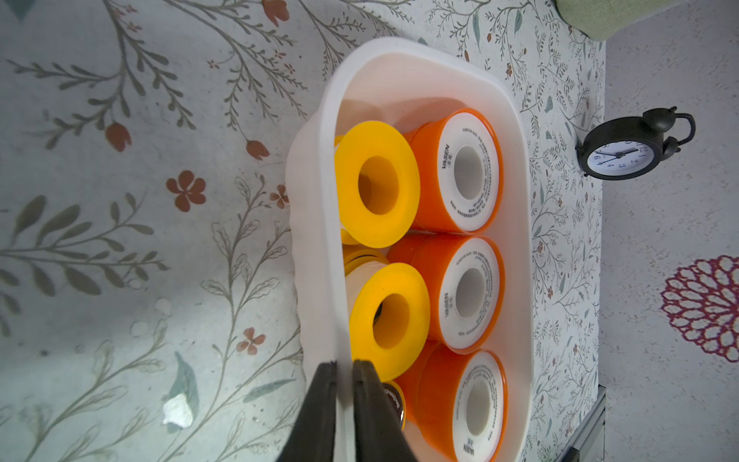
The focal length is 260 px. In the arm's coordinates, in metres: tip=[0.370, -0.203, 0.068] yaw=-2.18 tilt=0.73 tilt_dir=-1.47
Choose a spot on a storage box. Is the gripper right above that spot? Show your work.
Storage box: pixel (400, 67)
Where the gripper would land: (291, 322)
Error right in the image ≈ 0.037 m
Error up in the image ≈ 0.122 m
Image right, in the arm's axes = (cos(yaw), sin(yaw)) = (cos(-2.18), sin(-2.18)) = (-0.572, -0.820)
Image up, in the arm's axes = (-sin(yaw), cos(yaw)) = (0.820, -0.572)
Move = error right * image right + error up * image up = 0.037 * (-0.572, -0.820) + 0.122 * (0.820, -0.572) = (0.079, -0.100) m
New position = tip + move = (0.370, -0.203) + (0.079, -0.100) = (0.449, -0.303) m
Distance to move = sqrt(0.079^2 + (-0.100)^2) = 0.127 m
Lined up (within 0.02 m)? 0.127 >= 0.02, so no
